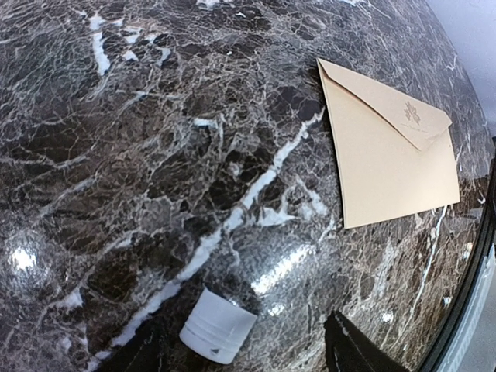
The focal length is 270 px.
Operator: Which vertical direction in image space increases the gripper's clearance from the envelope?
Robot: Down
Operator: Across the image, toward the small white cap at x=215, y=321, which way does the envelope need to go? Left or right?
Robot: Left
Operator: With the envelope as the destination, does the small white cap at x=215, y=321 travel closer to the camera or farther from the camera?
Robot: Farther
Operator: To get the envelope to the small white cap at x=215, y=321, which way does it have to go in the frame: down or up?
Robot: Down
